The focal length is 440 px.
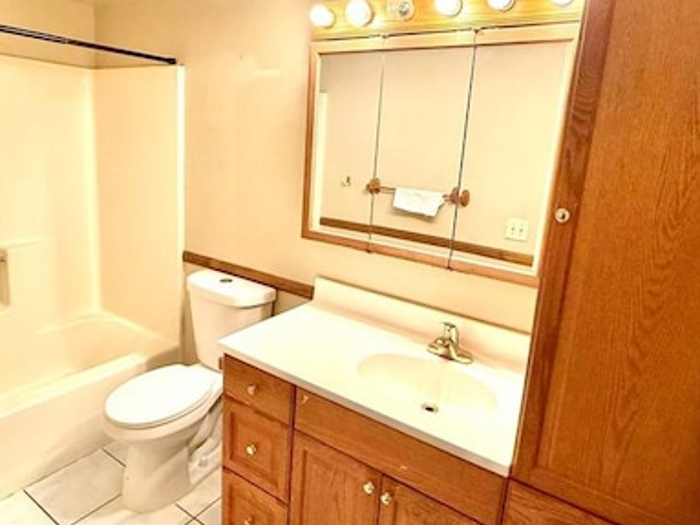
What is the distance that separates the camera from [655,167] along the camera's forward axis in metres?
0.75

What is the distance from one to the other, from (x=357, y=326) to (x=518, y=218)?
0.69 m

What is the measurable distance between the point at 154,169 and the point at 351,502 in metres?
1.83

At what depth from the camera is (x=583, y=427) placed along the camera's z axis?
2.95 ft

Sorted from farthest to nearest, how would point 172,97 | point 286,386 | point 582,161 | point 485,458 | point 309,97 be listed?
point 172,97 → point 309,97 → point 286,386 → point 485,458 → point 582,161

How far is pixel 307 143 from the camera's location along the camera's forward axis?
1739 millimetres

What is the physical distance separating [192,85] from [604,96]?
184 centimetres

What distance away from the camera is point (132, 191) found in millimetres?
2391

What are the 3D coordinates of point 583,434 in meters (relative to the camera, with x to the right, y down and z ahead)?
(0.46, 0.33, 0.90)

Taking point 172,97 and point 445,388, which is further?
point 172,97

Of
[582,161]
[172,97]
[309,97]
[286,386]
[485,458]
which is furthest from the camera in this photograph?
[172,97]

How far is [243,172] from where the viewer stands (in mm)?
1983

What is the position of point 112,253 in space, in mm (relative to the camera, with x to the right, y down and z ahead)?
(-1415, -63, 2585)

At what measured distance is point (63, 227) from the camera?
2482 millimetres

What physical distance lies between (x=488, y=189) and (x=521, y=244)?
205 millimetres

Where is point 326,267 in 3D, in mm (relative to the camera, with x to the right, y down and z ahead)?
(-102, 15, 1824)

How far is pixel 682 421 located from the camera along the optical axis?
81cm

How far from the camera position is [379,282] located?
1.70 m

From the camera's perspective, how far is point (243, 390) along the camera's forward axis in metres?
1.45

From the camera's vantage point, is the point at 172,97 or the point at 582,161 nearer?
the point at 582,161

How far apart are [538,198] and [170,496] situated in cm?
187

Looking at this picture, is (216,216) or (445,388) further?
(216,216)

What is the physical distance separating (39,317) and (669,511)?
2.82m
